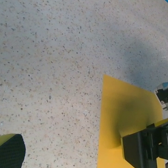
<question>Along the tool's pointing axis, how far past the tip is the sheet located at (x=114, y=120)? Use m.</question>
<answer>0.190 m</answer>
